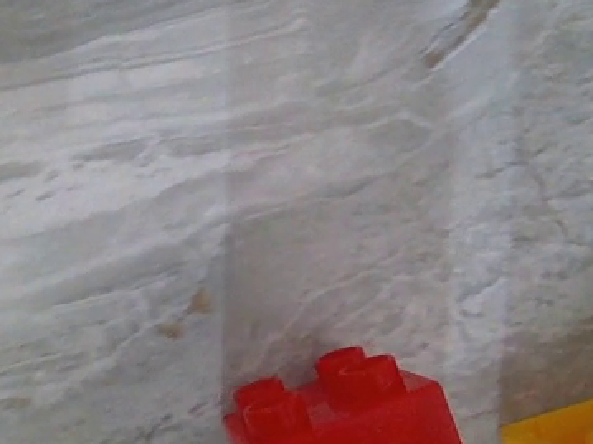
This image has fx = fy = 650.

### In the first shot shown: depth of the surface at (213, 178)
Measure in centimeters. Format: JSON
{"estimate_cm": 12.4}

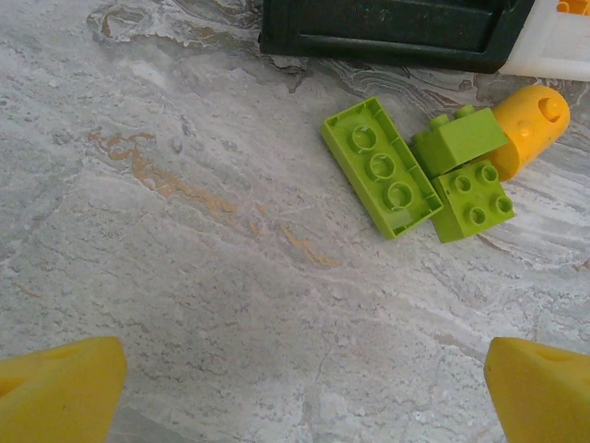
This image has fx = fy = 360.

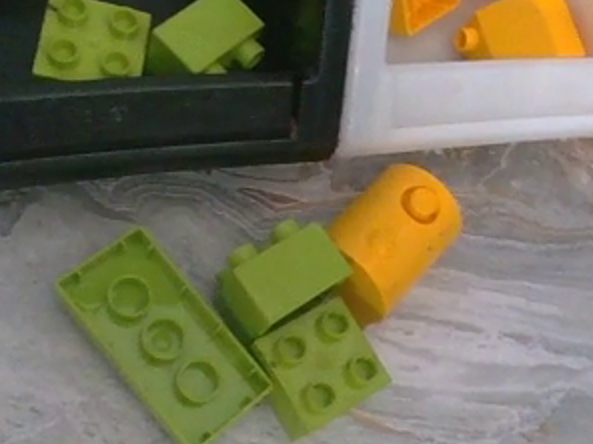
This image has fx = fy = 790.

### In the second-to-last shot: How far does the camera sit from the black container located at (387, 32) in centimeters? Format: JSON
{"estimate_cm": 16.0}

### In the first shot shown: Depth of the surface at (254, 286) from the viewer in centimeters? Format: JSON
{"estimate_cm": 12.4}

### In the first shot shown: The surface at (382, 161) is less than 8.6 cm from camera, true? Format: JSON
{"estimate": false}

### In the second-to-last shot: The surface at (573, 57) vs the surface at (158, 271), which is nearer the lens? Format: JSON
{"estimate": "surface at (158, 271)"}

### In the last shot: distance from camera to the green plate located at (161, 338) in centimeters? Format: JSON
{"estimate_cm": 23.2}

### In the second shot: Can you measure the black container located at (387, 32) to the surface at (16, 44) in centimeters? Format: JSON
{"estimate_cm": 16.4}

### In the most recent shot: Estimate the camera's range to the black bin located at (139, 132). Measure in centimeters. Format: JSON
{"estimate_cm": 22.7}

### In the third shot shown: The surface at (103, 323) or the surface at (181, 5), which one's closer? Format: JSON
{"estimate": "surface at (103, 323)"}

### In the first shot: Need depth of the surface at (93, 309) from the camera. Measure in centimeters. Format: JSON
{"estimate_cm": 11.7}

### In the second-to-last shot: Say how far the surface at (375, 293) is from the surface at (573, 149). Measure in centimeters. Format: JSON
{"estimate_cm": 15.7}

